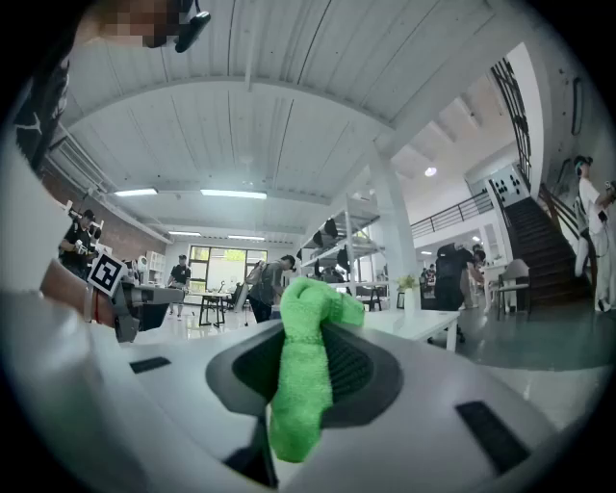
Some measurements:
Find the green cloth. Give the pixel, then the depth in metres. Don't guess: give "N/A" if it isn't shown.
(306, 371), 0.08 m

